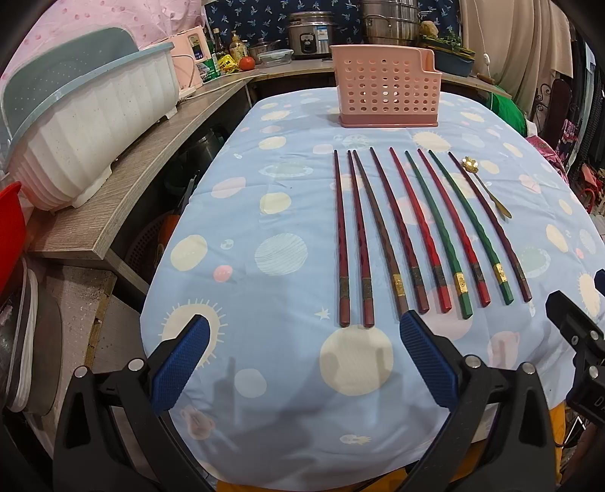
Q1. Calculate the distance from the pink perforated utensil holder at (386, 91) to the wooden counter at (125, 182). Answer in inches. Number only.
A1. 16.2

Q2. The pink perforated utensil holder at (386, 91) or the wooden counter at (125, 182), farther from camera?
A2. pink perforated utensil holder

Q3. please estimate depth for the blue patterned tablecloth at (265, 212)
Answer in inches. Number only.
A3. 9.9

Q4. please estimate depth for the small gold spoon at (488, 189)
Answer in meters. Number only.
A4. 0.226

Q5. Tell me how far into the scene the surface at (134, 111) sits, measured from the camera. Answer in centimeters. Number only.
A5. 27.5

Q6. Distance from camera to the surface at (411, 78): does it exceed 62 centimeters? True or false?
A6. False

